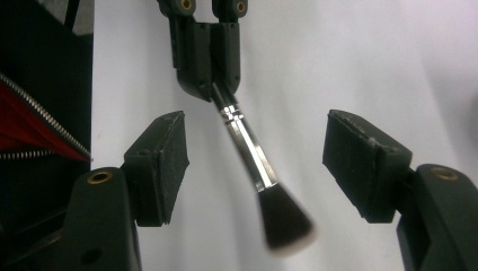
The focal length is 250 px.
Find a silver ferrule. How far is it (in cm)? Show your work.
Pixel: (260, 172)
Edge pixels: (228, 106), (268, 186)
Span in pixels = √((268 - 228)² + (186 - 106)²) = 89 px
Actual span ≈ 4.5 cm
Depth = focal length × actual span / span in pixels = 250 × 4.5 / 89 = 12.6 cm
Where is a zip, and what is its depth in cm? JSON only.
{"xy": [28, 155], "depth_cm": 18.3}
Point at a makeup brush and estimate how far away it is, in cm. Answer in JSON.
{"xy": [289, 230], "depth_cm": 11.5}
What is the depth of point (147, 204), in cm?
7.6
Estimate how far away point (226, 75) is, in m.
0.132
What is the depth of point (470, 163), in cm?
17.7
